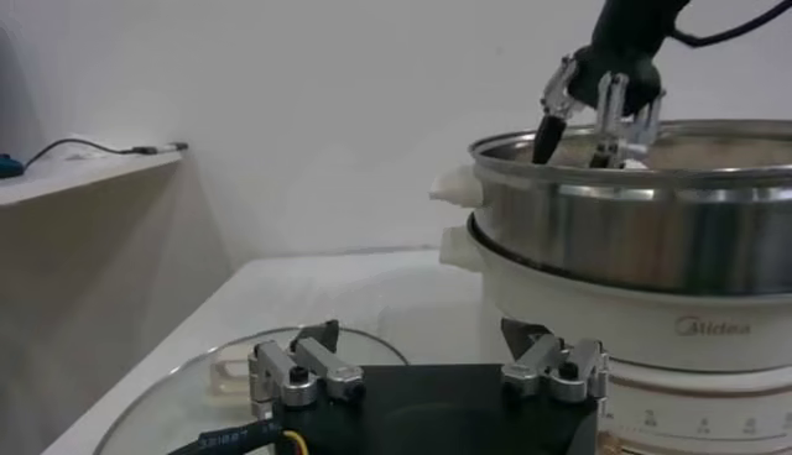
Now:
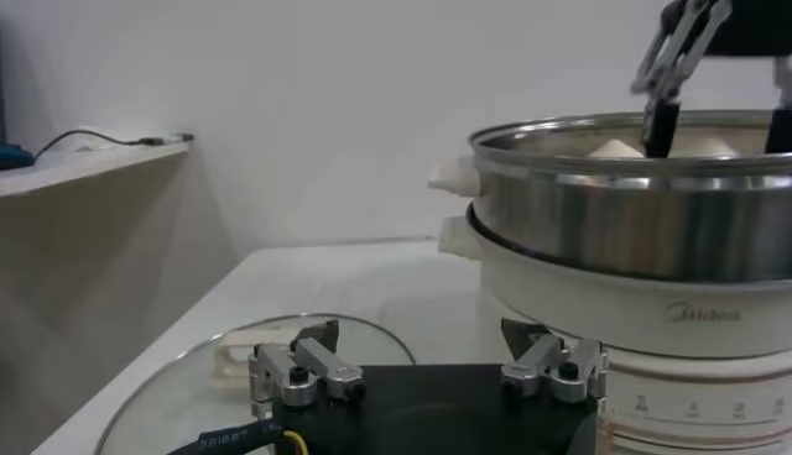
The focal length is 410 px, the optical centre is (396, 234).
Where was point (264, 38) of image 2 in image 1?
[259, 48]
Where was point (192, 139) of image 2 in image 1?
[186, 148]
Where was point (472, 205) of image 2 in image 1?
[473, 216]
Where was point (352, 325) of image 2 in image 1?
[349, 335]
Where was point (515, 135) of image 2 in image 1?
[516, 144]
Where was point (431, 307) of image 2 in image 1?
[430, 318]
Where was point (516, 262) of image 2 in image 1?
[519, 274]
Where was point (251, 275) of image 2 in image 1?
[246, 285]
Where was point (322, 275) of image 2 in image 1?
[318, 285]
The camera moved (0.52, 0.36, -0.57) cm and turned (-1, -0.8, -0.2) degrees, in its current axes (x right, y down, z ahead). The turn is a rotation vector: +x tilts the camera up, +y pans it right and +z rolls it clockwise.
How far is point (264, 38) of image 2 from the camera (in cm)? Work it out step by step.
In image 1: (259, 48)
Lens distortion: small
With the camera's turn undone = (259, 48) rotated by (1, 0.8, 0.2) degrees = (265, 40)
Shift in y = 40 - 38 = 2 px, too small to triangulate
Depth by eye ≈ 67.8 cm
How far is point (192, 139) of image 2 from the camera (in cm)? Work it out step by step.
In image 1: (186, 148)
Lens distortion: small
With the camera's turn undone = (186, 148) rotated by (1, 0.8, 0.2) degrees = (193, 140)
Shift in x = 193 - 192 = 1 px, too small to triangulate
Depth by eye ≈ 75.0 cm
